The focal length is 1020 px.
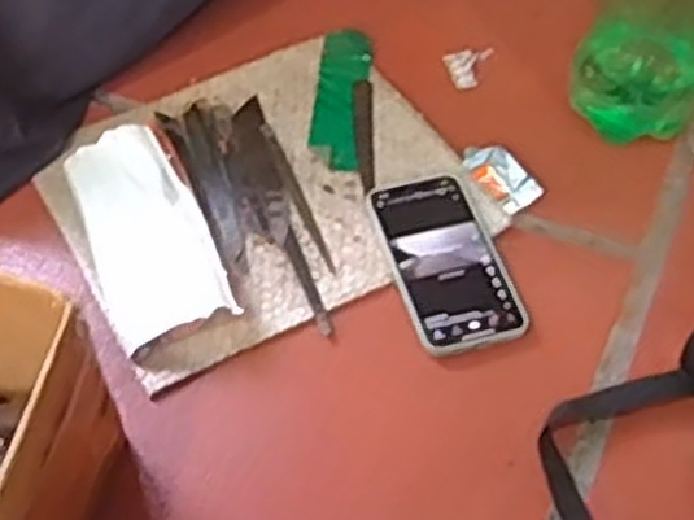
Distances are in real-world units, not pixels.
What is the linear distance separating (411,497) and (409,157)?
305 millimetres

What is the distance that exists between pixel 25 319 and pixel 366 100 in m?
0.411

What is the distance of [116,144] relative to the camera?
828 mm

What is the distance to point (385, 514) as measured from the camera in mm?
663

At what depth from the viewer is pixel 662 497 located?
2.158 feet

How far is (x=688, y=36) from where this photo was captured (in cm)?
86.4

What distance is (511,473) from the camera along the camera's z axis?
666 millimetres

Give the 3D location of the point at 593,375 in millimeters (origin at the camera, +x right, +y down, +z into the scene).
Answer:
(176, 83, 732)

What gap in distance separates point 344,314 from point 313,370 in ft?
0.174

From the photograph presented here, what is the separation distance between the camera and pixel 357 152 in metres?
0.867

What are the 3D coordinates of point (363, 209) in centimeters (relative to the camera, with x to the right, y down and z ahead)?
(1.3, -4.0, 81.7)

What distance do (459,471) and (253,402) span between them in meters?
0.151

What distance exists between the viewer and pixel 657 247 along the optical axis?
79.9 centimetres

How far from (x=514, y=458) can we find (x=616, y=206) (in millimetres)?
255

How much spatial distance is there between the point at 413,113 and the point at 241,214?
0.182m

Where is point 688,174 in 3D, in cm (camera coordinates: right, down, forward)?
(27.9, -6.9, 84.3)

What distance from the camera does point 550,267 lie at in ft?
2.569

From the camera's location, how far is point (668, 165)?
85.1cm
